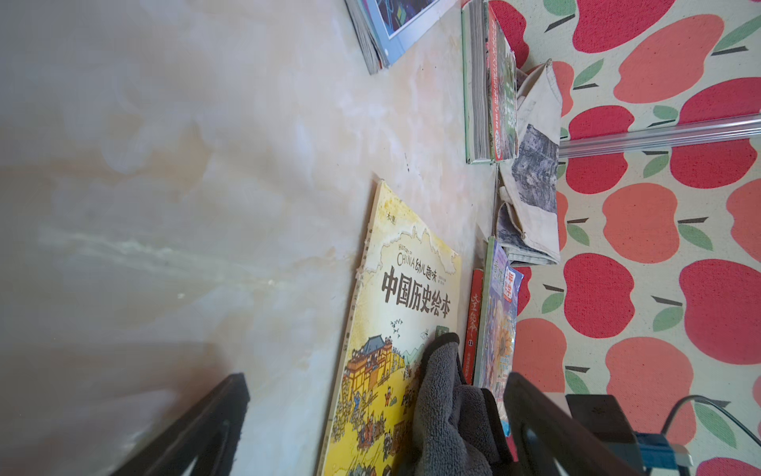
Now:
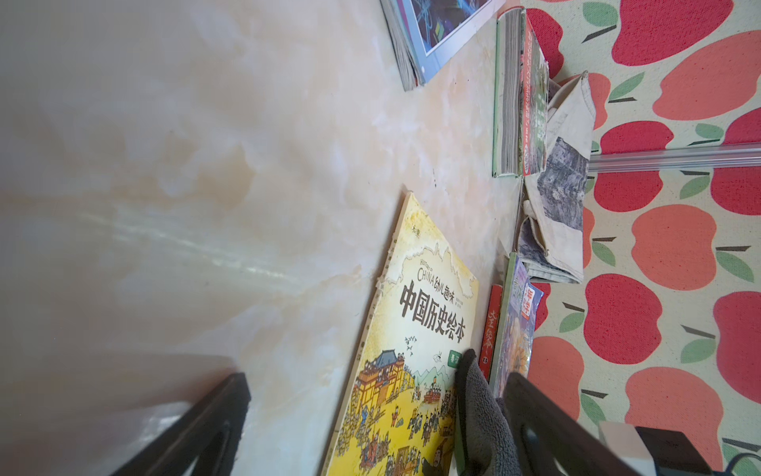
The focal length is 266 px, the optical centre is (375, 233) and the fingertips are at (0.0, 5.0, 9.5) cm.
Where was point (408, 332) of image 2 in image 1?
[393, 316]
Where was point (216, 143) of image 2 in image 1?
[167, 118]
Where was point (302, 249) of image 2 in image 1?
[270, 231]
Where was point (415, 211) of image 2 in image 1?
[389, 198]
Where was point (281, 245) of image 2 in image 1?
[247, 227]
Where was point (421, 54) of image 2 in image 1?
[384, 37]
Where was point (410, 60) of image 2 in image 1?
[373, 43]
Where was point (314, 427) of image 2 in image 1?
[295, 411]
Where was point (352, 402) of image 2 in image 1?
[343, 391]
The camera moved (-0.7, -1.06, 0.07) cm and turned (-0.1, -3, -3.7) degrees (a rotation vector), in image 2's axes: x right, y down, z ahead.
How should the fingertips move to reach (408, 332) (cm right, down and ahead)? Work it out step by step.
Same point in image 1: (393, 316)
Lens distortion: small
Corrected for the turn = (393, 316) rotated by (0.1, 3, 3.7) degrees = (402, 317)
Disparity in y = 317 − 332 = -15 px
Pixels from centre = 317 − 233 = 84 px
Depth = (focal length × move down − pixels from centre × move ahead) / disparity = (266 × (-1.06) − 84 × 0.07) / (-15) = (-281.96 − 5.88) / (-15) = -287.84 / (-15) = 19.2 cm
Right of the camera ≈ 2.4 cm
Down from the camera ≈ 6.7 cm
From the fingertips = (right, down, depth) − fingertips = (2.4, 6.7, 19.2) − (0.0, 5.0, 9.5) = (2.4, 1.7, 9.7) cm
Is that point where the fingertips would close? no
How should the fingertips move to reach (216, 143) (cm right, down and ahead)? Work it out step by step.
Same point in image 1: (167, 118)
Lens distortion: small
Corrected for the turn = (167, 118) rotated by (0.1, 3, 3.7) degrees = (196, 109)
Disparity in y = 109 − 143 = -34 px
Pixels from centre = 109 − 233 = -124 px
Depth = (focal length × move down − pixels from centre × move ahead) / disparity = (266 × (-1.06) − (-124) × 0.07) / (-34) = (-281.96 − (-8.68)) / (-34) = -273.28 / (-34) = 8.0 cm
Right of the camera = (x − centre x) × depth / focal length = (216 − 375) × 8.0 / 266 = -4.8 cm
Down from the camera = (y − centre y) × depth / focal length = (143 − 233) × 8.0 / 266 = -2.7 cm
From the fingertips = (right, down, depth) − fingertips = (-4.8, -2.7, 8.0) − (0.0, 5.0, 9.5) = (-4.8, -7.7, -1.5) cm
Is that point where the fingertips would close? no
